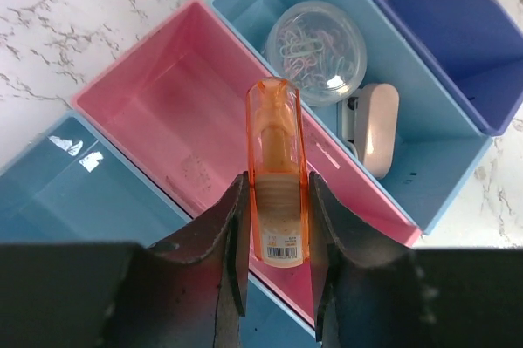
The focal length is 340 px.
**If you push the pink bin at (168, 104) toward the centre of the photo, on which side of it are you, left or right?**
left

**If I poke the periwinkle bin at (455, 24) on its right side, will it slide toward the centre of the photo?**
yes

